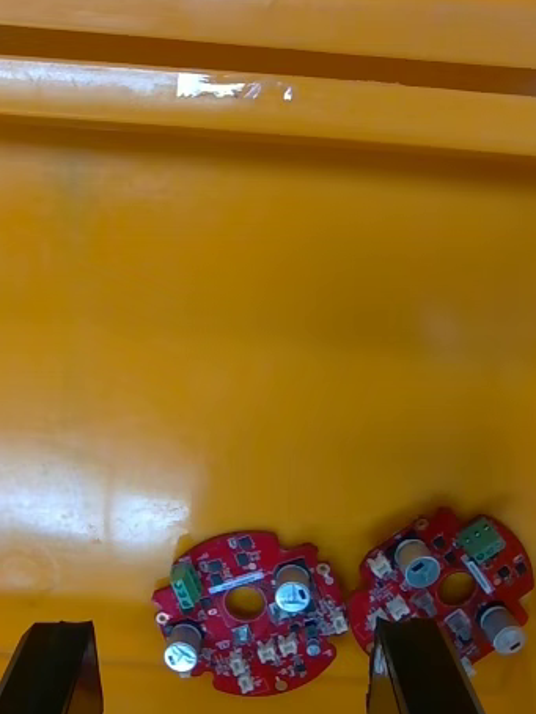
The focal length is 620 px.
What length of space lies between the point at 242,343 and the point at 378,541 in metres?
0.118

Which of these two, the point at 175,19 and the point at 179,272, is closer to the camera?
the point at 175,19

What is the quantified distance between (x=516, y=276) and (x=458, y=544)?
0.126 meters

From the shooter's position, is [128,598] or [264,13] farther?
[128,598]

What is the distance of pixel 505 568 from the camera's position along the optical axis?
0.986 feet

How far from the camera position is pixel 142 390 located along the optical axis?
10.50 inches

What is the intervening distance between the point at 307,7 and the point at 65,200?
12.3 centimetres

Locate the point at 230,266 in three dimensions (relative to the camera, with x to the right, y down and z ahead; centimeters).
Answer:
(-1.5, -3.6, 24.8)

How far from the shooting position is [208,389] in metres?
0.267

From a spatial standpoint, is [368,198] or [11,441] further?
[11,441]

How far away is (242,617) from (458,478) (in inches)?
4.88

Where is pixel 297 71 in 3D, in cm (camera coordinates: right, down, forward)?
(0.8, -7.7, 16.6)

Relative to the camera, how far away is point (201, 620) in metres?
0.304

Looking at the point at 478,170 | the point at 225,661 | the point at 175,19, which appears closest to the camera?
the point at 175,19

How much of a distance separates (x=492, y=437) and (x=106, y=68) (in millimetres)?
216

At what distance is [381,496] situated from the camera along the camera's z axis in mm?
288

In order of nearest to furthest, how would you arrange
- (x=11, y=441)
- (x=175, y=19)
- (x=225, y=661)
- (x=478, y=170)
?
(x=175, y=19)
(x=478, y=170)
(x=11, y=441)
(x=225, y=661)

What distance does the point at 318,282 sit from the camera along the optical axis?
0.251 meters

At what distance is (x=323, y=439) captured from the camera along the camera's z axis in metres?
0.277

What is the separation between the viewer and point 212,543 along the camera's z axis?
0.295 meters

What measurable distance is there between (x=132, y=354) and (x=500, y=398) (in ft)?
0.523

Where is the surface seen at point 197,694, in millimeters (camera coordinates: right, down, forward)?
(-36, 173, 316)

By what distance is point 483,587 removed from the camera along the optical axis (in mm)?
302
